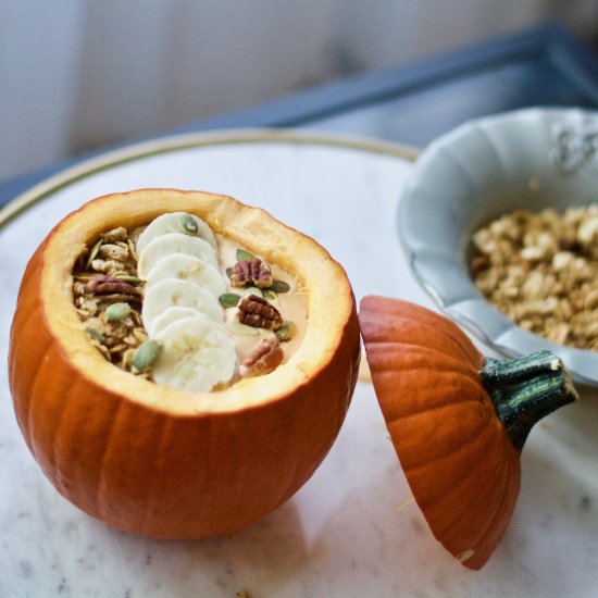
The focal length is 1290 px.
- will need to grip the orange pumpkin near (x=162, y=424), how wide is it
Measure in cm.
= 14.1
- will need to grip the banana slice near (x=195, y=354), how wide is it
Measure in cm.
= 3.2
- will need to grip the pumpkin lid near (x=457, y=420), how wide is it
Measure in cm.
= 11.2
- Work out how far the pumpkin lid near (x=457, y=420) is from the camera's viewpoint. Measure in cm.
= 56.6
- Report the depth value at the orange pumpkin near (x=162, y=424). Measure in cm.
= 50.6
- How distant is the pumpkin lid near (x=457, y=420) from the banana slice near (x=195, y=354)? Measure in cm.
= 12.3
